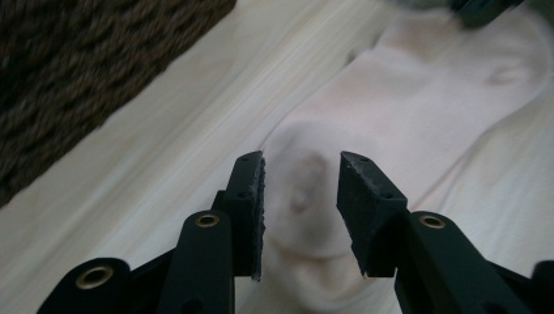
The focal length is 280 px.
Tell me the distance from the viewpoint to point (200, 130). Use cm. Round it.
16 cm

Tell me the distance from the viewpoint to the pale pink sock near (418, 111). Use cm. Round it.
16 cm

Tell me the distance from the viewpoint to point (431, 105). Use cm. Round it.
17 cm

Tell me the distance from the viewpoint to point (254, 170). Use cm. Round it.
9 cm

Tell me the distance from the viewpoint to point (123, 245). Use cm. Round it.
13 cm

